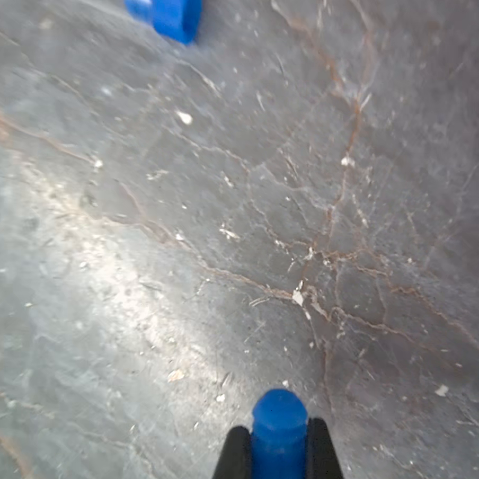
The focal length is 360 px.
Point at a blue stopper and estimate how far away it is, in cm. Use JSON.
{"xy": [281, 413], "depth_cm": 8.7}
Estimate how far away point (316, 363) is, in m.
0.14
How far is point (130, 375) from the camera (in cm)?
13.7
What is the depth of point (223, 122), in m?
0.12
